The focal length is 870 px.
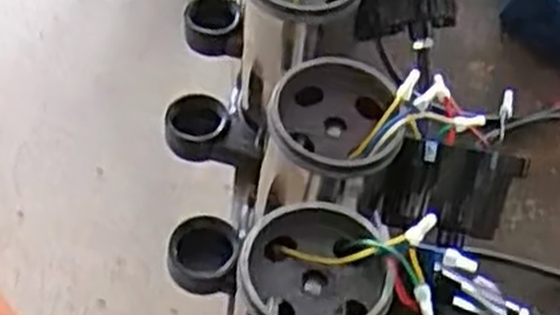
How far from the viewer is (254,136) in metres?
0.748

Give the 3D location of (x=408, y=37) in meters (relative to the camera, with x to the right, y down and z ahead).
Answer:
(0.107, -0.100, 0.720)

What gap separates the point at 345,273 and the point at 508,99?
0.409m

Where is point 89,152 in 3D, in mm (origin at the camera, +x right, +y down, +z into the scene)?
(-382, -10, 1772)

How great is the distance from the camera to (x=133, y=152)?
1.730 m

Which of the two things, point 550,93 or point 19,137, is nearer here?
point 550,93

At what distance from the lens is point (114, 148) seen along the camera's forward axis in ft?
5.758

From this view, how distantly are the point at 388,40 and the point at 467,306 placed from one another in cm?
26.5

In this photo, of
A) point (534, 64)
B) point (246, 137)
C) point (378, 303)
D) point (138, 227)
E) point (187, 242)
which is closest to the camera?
point (378, 303)

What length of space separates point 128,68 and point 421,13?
1244mm

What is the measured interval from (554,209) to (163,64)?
1.186 metres

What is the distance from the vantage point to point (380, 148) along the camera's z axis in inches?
22.18

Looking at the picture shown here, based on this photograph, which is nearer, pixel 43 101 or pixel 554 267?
pixel 554 267

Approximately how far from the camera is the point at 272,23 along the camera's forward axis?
2.151ft

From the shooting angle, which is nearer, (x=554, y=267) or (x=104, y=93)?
(x=554, y=267)

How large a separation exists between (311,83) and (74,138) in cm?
130.1

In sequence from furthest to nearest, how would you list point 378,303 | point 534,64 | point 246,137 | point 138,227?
point 138,227 → point 534,64 → point 246,137 → point 378,303

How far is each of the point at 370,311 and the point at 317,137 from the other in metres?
0.135

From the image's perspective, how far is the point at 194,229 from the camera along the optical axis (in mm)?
680

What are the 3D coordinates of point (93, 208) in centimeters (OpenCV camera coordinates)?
(-36.2, 9.8, 171.2)

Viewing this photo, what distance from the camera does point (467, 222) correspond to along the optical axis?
24.04 inches

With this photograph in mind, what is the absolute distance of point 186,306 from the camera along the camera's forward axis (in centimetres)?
154.2

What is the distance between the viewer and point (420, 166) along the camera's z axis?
0.609 meters
